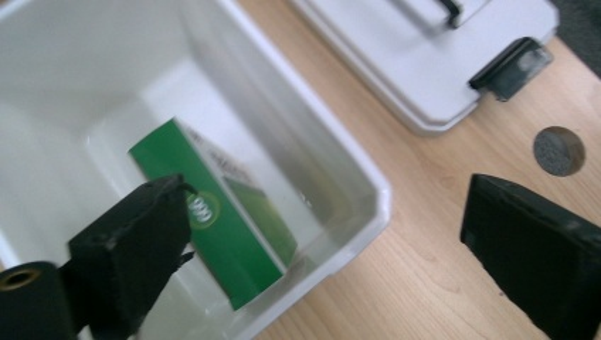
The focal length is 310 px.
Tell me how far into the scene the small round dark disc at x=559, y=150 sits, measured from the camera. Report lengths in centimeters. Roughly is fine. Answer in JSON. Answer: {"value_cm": 29}
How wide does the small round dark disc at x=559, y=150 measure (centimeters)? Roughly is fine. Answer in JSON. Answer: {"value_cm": 5}
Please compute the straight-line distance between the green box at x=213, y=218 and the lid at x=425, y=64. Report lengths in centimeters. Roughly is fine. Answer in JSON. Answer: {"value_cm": 24}
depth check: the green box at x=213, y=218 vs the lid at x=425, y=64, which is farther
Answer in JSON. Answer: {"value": "lid"}
